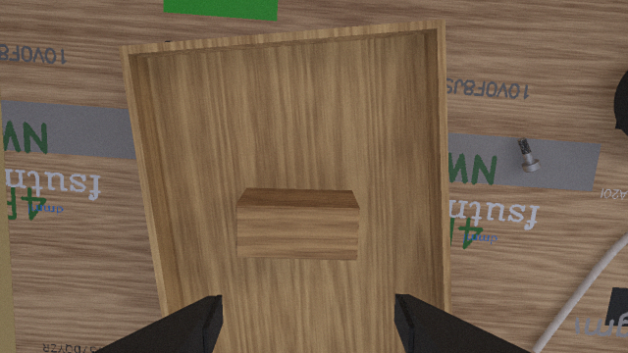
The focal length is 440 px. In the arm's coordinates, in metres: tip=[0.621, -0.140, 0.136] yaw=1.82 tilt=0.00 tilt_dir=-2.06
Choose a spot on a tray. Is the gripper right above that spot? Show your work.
Tray: pixel (296, 138)
Spot straight below the gripper: (309, 219)
Gap right in the image: about -0.009 m
Gap up in the image: about 0.042 m
Image right, in the arm's axes = (cos(yaw), sin(yaw)) = (cos(1.82), sin(1.82)) = (-0.247, 0.969)
Image up, in the arm's axes = (-sin(yaw), cos(yaw)) = (-0.969, -0.247)
Move = gap right * image right + gap up * image up = -0.009 * (-0.247, 0.969) + 0.042 * (-0.969, -0.247) = (-0.038, -0.019) m
New position = tip + move = (0.621, -0.140) + (-0.038, -0.019) = (0.583, -0.159) m
Length of the move = sqrt((-0.038)^2 + (-0.019)^2) = 0.042 m
Lined up (within 0.02 m)? 0.042 >= 0.02, so no
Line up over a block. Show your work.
Block: pixel (297, 224)
Spot straight below the gripper: (309, 219)
Gap right in the image: about -0.007 m
Gap up in the image: about -0.002 m
Image right, in the arm's axes = (cos(yaw), sin(yaw)) = (cos(1.82), sin(1.82)) = (-0.247, 0.969)
Image up, in the arm's axes = (-sin(yaw), cos(yaw)) = (-0.969, -0.247)
Move = gap right * image right + gap up * image up = -0.007 * (-0.247, 0.969) + (-0.002) * (-0.969, -0.247) = (0.004, -0.006) m
New position = tip + move = (0.621, -0.140) + (0.004, -0.006) = (0.625, -0.146) m
Length of the move = sqrt(0.004^2 + (-0.006)^2) = 0.007 m
Lined up before moving (within 0.02 m)? 0.007 < 0.02, so yes
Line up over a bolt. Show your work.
Bolt: pixel (528, 157)
Spot straight below the gripper: (309, 219)
Gap right in the image: about 0.149 m
Gap up in the image: about 0.031 m
Image right, in the arm's axes = (cos(yaw), sin(yaw)) = (cos(1.82), sin(1.82)) = (-0.247, 0.969)
Image up, in the arm's axes = (-sin(yaw), cos(yaw)) = (-0.969, -0.247)
Move = gap right * image right + gap up * image up = 0.149 * (-0.247, 0.969) + 0.031 * (-0.969, -0.247) = (-0.067, 0.137) m
New position = tip + move = (0.621, -0.140) + (-0.067, 0.137) = (0.554, -0.003) m
Length of the move = sqrt((-0.067)^2 + 0.137^2) = 0.153 m
Lined up before moving (within 0.02 m)? 0.153 >= 0.02, so no
